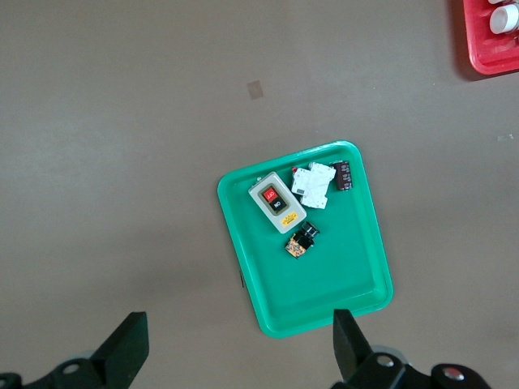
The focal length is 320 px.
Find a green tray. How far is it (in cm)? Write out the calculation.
Location: (343, 271)
Edge pixels: (284, 157), (332, 322)
Size in pixels = sqrt((332 - 284)**2 + (322 - 157)**2) = 172 px
Real size ~ 32.5 cm
Distance = focal length * real size / size in pixels = 320 * 32.5 / 172 = 60.5 cm
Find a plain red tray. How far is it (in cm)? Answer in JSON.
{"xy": [492, 53], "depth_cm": 56.4}
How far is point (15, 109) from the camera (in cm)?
55.3
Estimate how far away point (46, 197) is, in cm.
57.7
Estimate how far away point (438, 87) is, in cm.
56.7
